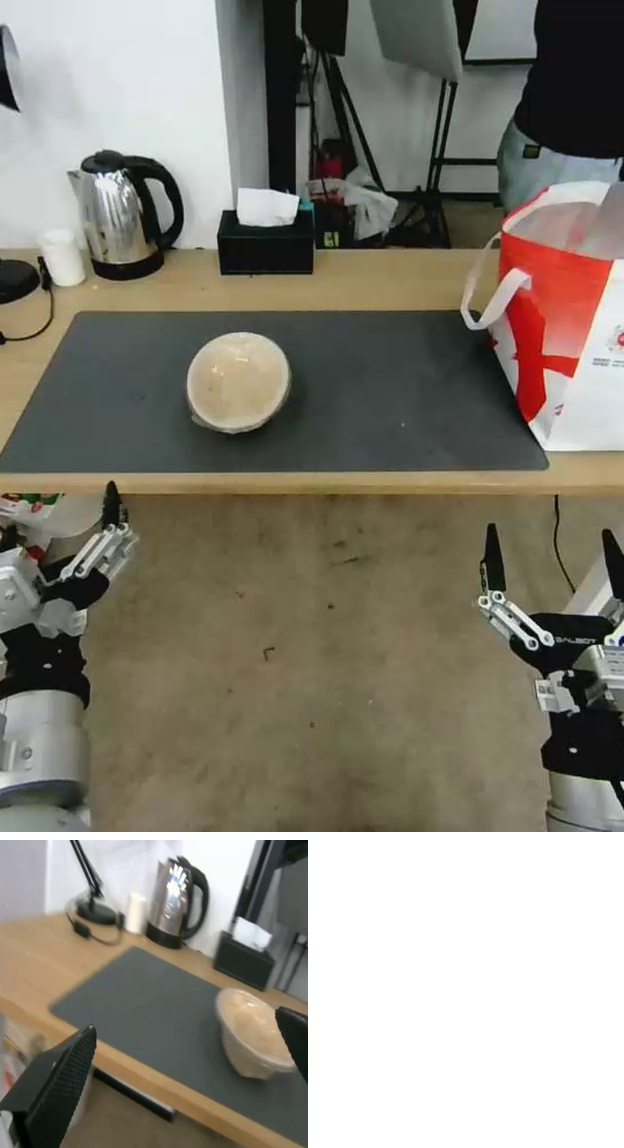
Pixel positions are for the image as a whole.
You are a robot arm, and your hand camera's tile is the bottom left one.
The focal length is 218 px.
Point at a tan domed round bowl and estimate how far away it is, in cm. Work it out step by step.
Location: (251, 1036)
Edges: (233, 988), (267, 1078)
Size in the image = √((267 - 233)² + (1078 - 988)²) = 96 px
Actual size ≈ 16.8 cm
Depth = focal length · actual size / size in the image = 218 · 16.8 / 96 = 38.1 cm
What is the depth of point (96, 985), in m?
0.411
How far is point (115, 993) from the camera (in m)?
0.413
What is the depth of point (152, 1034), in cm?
35.4
